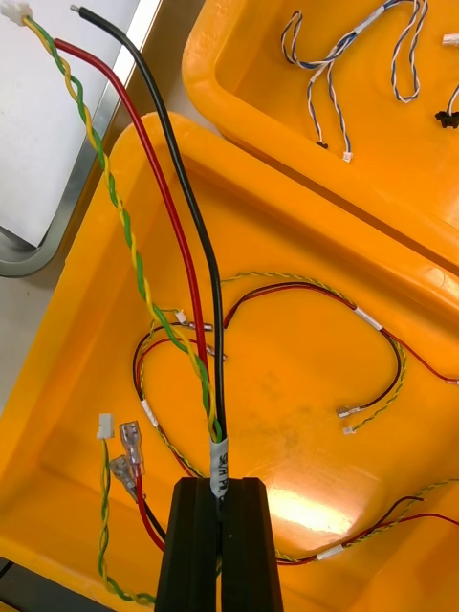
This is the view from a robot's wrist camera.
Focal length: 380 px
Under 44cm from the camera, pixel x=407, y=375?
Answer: yes
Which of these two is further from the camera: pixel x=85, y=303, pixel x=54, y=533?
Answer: pixel x=54, y=533
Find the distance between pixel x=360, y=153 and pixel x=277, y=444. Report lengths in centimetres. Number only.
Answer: 22
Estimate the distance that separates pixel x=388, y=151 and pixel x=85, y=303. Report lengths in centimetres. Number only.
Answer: 21
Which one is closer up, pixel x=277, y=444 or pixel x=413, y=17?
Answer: pixel x=413, y=17
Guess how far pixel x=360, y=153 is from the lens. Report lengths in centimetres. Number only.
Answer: 24
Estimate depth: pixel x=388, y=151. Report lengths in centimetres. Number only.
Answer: 23
